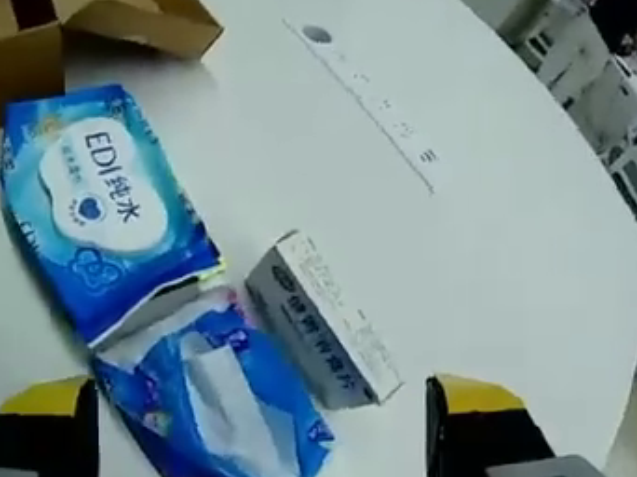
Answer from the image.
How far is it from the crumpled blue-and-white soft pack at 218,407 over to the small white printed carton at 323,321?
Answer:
78 mm
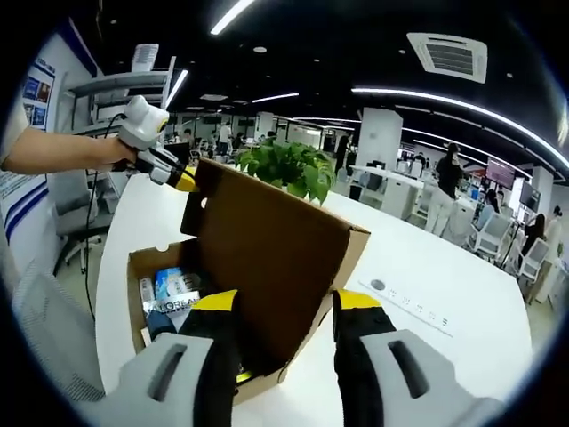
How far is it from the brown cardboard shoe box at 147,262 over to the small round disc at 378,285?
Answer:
515 mm
